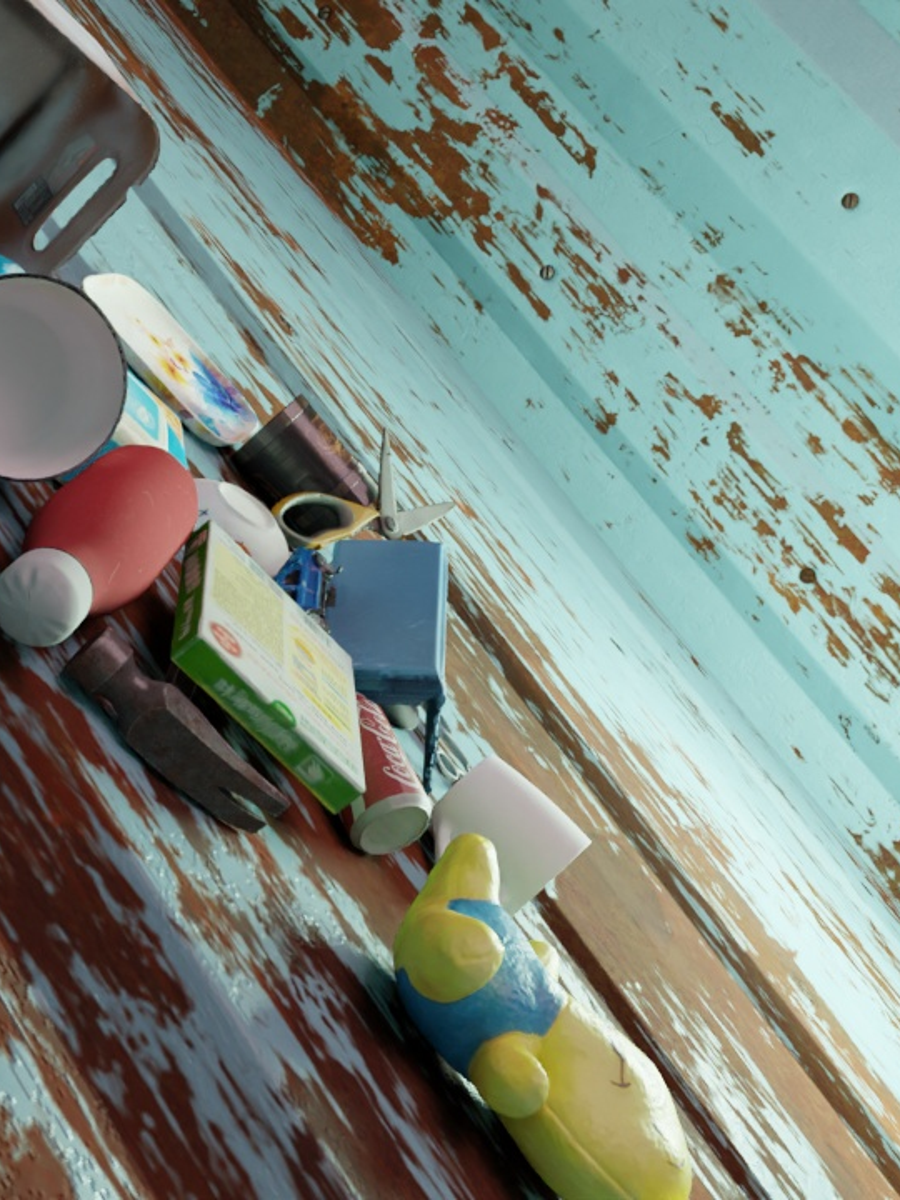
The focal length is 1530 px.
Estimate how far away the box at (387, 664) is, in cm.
111.1
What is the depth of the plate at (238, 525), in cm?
112.0
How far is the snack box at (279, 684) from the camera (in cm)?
88.7
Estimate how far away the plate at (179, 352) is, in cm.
132.2
